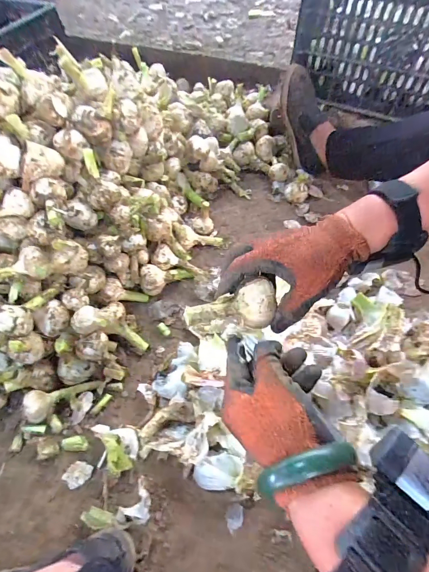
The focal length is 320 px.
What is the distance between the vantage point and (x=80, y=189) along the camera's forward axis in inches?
21.73

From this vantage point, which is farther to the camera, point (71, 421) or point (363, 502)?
point (71, 421)

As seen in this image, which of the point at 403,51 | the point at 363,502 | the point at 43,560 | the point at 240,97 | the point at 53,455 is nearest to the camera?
the point at 363,502

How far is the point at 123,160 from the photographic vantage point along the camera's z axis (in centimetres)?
56.5

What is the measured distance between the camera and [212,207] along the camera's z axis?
72.6 centimetres

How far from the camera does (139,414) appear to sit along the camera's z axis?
1.706 ft

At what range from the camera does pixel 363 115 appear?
0.736 metres

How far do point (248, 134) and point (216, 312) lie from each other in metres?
0.609

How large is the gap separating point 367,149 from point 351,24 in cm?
24.2

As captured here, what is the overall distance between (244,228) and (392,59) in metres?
0.452

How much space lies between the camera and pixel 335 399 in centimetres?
48.1

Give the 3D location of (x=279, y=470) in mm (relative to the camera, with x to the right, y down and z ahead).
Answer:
(43, 122, 210)

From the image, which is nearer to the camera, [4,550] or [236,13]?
[4,550]

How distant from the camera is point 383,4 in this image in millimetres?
597

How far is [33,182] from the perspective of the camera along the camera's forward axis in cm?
49.1

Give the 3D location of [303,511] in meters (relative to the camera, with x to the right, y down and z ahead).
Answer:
(0.055, 0.140, 0.197)

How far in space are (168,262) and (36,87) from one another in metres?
0.349

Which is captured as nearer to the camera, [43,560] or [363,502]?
[363,502]

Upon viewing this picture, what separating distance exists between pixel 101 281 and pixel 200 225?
0.235m

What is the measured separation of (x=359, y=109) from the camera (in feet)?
2.409

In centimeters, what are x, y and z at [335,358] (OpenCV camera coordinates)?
(18.7, 11.2, 49.3)

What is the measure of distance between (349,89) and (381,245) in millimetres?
602

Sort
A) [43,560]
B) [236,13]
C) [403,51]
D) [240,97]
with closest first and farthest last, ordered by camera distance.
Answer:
[43,560] → [403,51] → [240,97] → [236,13]
